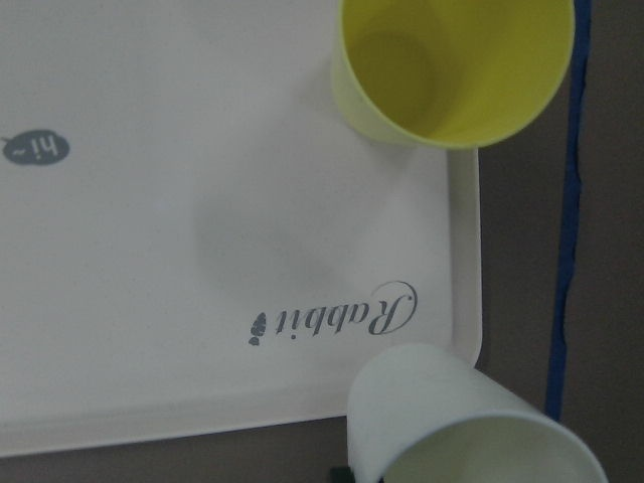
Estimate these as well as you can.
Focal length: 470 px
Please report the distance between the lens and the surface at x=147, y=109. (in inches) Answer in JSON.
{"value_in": 8.4}
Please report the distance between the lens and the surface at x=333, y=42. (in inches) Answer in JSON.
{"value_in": 8.7}
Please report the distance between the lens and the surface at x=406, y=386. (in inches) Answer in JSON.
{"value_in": 7.3}
